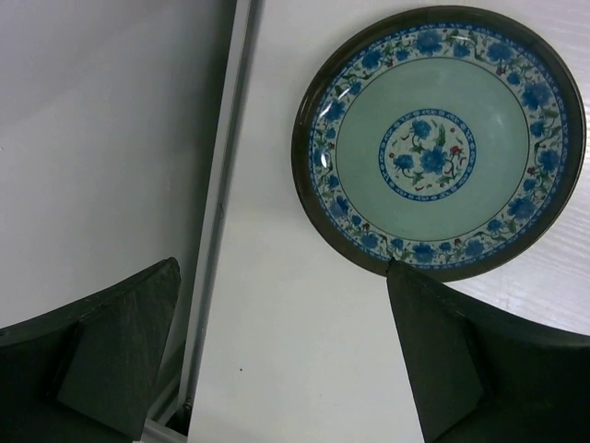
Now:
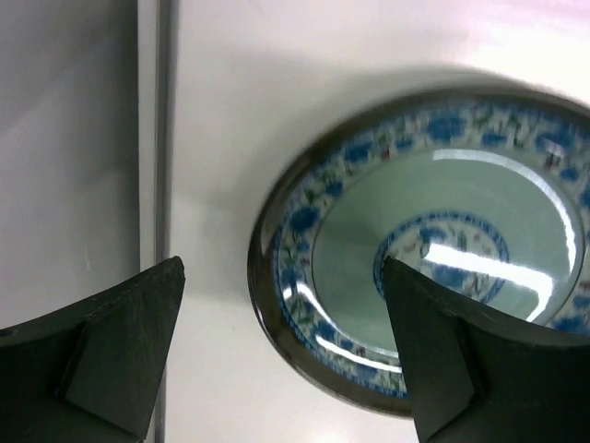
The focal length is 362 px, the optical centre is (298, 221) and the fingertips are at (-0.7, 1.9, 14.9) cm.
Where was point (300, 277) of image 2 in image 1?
[326, 157]
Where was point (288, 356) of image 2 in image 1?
[312, 218]
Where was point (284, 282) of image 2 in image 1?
[315, 159]
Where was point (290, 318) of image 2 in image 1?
[317, 189]
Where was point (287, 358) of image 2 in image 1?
[311, 219]
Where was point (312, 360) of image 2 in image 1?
[329, 226]
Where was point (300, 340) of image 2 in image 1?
[322, 207]
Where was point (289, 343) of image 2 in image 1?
[314, 208]
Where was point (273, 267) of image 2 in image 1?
[309, 144]
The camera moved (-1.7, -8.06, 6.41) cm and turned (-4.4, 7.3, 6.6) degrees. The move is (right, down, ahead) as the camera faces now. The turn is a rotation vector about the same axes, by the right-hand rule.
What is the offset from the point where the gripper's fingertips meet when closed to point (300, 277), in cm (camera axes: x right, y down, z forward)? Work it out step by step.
Same point in image 1: (326, 157)
Lens distortion: small
Corrected for the turn = (326, 157) rotated by (4.4, -7.3, -6.6) degrees = (271, 128)
Shift in y = 128 − 277 = -149 px
Pixels from centre = 128 − 221 = -93 px
Depth = (focal length × move down − pixels from centre × move ahead) ÷ shift = (362 × (-8.06) − (-93) × 6.41) ÷ (-149) = (-2917.72 − (-596.13)) ÷ (-149) = -2321.59 ÷ (-149) = 15.6 cm
Right of the camera = (x − centre x) × depth ÷ focal length = (300 − 298) × 15.6 ÷ 362 = 0.1 cm
Down from the camera = (y − centre y) × depth ÷ focal length = (277 − 221) × 15.6 ÷ 362 = 2.4 cm
From the fingertips = (right, down, depth) − fingertips = (0.1, 2.4, 15.6) − (-0.7, 1.9, 14.9) = (0.8, 0.5, 0.7) cm
Would the fingertips close on that exact spot? yes
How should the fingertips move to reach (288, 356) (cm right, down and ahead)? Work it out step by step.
Same point in image 1: (312, 218)
Lens distortion: small
Corrected for the turn = (312, 218) rotated by (4.4, -7.3, -6.6) degrees = (264, 191)
Shift in y = 191 − 356 = -165 px
Pixels from centre = 191 − 221 = -30 px
Depth = (focal length × move down − pixels from centre × move ahead) ÷ shift = (362 × (-8.06) − (-30) × 6.41) ÷ (-165) = (-2917.72 − (-192.3)) ÷ (-165) = -2725.42 ÷ (-165) = 16.5 cm
Right of the camera = (x − centre x) × depth ÷ focal length = (288 − 298) × 16.5 ÷ 362 = -0.5 cm
Down from the camera = (y − centre y) × depth ÷ focal length = (356 − 221) × 16.5 ÷ 362 = 6.2 cm
From the fingertips = (right, down, depth) − fingertips = (-0.5, 6.2, 16.5) − (-0.7, 1.9, 14.9) = (0.2, 4.3, 1.6) cm
Would the fingertips close on that exact spot? no
